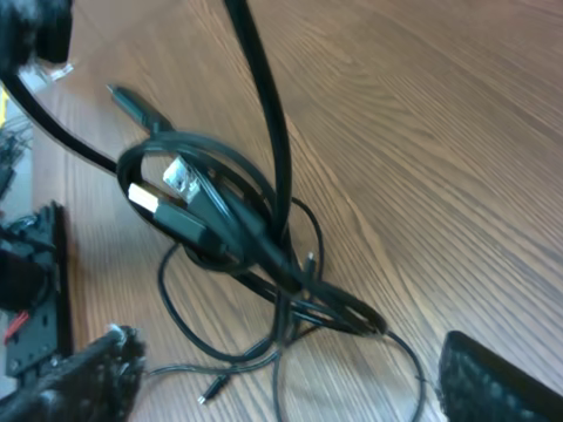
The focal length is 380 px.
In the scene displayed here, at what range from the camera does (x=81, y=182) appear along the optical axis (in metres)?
0.616

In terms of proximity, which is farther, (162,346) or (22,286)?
(22,286)

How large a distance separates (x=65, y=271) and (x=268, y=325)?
11.94 inches

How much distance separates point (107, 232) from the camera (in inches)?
21.06

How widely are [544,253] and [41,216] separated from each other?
0.631 metres

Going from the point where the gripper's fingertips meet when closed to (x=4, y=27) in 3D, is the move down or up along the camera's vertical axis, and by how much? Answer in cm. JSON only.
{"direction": "up", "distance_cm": 7.2}

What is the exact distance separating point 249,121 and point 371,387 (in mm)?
381

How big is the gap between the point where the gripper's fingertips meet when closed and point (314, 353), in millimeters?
276

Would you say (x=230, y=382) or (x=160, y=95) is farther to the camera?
(x=160, y=95)

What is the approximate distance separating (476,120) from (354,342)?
28.0cm

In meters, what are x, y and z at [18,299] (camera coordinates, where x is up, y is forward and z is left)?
(-0.103, 0.454, 0.307)

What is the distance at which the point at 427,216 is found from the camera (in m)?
0.380

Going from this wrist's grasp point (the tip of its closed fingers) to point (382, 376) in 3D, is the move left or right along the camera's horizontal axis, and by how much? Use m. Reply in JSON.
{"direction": "right", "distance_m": 0.083}

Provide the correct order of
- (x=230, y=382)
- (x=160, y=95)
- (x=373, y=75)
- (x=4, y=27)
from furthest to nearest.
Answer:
(x=160, y=95) > (x=373, y=75) > (x=230, y=382) > (x=4, y=27)

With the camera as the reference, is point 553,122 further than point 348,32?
No

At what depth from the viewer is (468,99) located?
43.6 centimetres

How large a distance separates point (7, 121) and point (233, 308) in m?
3.142

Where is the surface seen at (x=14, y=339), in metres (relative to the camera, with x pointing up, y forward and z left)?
(-0.151, 0.458, 0.313)

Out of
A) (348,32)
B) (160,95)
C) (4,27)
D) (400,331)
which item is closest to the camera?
(4,27)

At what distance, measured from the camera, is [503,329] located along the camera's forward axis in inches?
12.08

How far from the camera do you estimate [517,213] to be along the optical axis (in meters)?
0.350

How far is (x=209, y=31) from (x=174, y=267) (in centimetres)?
48.6

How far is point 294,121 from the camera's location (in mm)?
516

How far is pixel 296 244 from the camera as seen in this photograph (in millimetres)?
418

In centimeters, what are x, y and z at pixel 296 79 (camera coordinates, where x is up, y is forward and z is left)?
(19.5, 56.1, -2.2)

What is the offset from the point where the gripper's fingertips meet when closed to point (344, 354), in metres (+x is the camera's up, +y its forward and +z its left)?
(-0.096, 0.247, -0.053)

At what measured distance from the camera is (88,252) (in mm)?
527
